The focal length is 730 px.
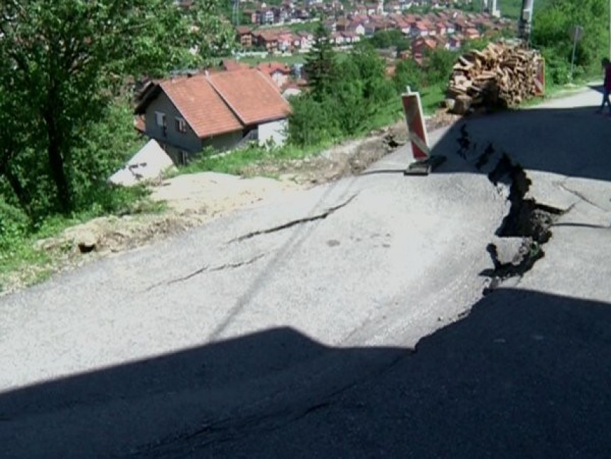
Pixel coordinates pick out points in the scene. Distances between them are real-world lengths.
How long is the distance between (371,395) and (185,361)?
156cm

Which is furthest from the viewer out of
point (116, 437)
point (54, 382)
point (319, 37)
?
point (319, 37)

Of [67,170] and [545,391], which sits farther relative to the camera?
[67,170]

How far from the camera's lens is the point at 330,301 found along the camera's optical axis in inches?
263

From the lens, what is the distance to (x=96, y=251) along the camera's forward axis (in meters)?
7.68

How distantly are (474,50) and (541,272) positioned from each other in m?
12.3

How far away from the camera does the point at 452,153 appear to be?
11.8m

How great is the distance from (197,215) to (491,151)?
5249 millimetres

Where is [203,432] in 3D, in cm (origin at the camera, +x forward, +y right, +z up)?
(452, -63, -125)

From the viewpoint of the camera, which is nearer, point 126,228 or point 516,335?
point 516,335

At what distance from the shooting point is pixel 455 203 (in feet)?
31.0

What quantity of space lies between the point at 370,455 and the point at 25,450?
2066 mm

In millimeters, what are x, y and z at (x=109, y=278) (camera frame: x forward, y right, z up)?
(7020, -1882, -470)

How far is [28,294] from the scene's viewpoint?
6676mm

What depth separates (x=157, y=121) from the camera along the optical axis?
4406cm

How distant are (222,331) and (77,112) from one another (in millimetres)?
6653

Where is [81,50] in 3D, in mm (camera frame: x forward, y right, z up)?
(10383, -3177, 2527)

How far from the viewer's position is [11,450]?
14.4 ft

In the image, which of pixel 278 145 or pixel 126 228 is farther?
pixel 278 145

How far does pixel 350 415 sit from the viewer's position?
181 inches

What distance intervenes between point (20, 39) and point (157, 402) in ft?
22.6

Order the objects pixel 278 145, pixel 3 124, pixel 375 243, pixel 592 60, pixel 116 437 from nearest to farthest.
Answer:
pixel 116 437 < pixel 375 243 < pixel 3 124 < pixel 278 145 < pixel 592 60

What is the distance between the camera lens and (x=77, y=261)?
743cm
